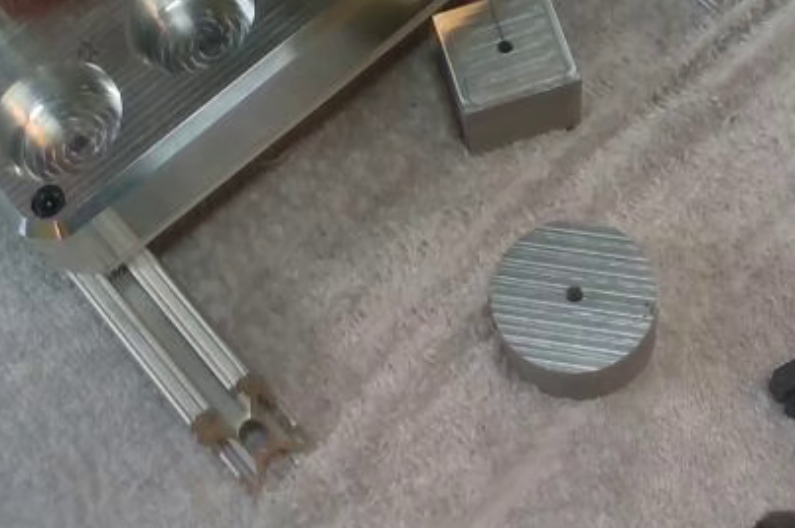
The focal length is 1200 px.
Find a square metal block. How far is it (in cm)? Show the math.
Location: (513, 77)
Edge pixels: (493, 2), (530, 137)
Size in pixels = √((530 - 493)² + (137 - 2)²) = 140 px
Physical size ≈ 4.6 cm
Depth = focal length · physical size / size in pixels = 1200 · 4.6 / 140 = 39.4 cm
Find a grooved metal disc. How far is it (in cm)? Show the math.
Location: (575, 284)
Edge pixels: (574, 225), (574, 396)
Size in pixels = 396 - 225 = 171 px
Physical size ≈ 5.2 cm
Depth = focal length · physical size / size in pixels = 1200 · 5.2 / 171 = 36.5 cm
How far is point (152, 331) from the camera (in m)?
0.377
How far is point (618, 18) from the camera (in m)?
0.422
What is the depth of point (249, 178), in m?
0.419
